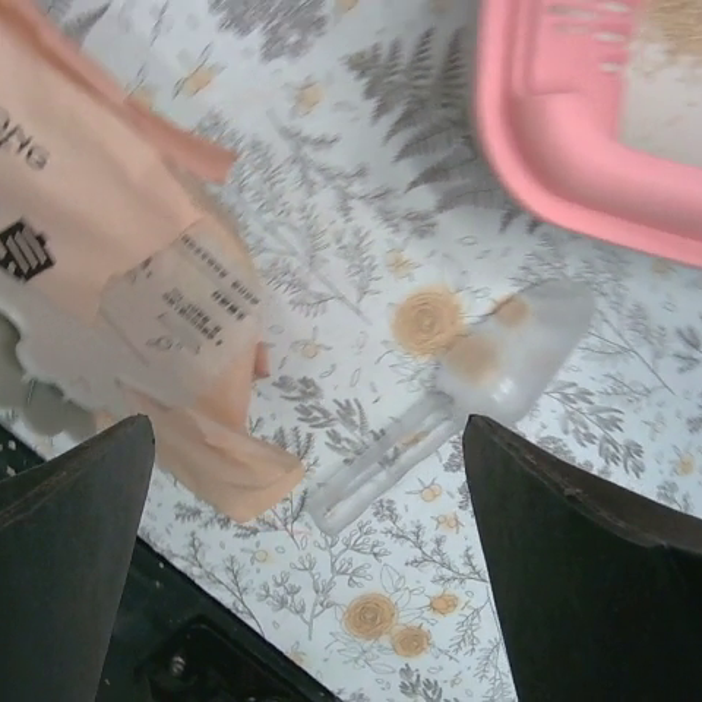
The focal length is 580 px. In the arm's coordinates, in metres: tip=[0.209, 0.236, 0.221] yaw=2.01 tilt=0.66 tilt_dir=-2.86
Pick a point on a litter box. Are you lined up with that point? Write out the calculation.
Litter box: at (674, 142)
Going straight down, the gripper lands at: (272, 312)
Offset right in the picture ~ 0.253 m
Offset up in the picture ~ 0.104 m
Picture right, in the arm's axes = (cos(yaw), sin(yaw)) = (cos(2.01), sin(2.01)) = (-0.425, 0.905)
Picture up, in the arm's axes = (-sin(yaw), cos(yaw)) = (-0.905, -0.425)
Move = offset right * picture right + offset up * picture up = 0.253 * (-0.425, 0.905) + 0.104 * (-0.905, -0.425) = (-0.202, 0.185) m
New position = tip + move = (0.209, 0.236) + (-0.202, 0.185) = (0.007, 0.421) m
Length of the move = sqrt((-0.202)**2 + 0.185**2) = 0.274 m
Lined up (within 0.02 m)? 0.274 >= 0.02, so no
